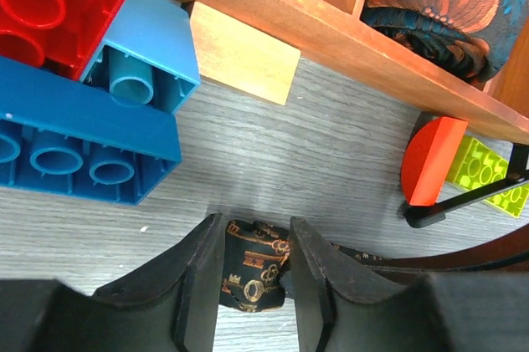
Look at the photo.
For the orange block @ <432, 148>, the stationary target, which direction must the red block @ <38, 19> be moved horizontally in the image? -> right
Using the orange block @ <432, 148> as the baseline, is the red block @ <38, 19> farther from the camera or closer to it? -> closer
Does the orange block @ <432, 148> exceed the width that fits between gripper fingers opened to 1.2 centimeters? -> yes
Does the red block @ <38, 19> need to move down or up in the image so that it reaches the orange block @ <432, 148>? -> down
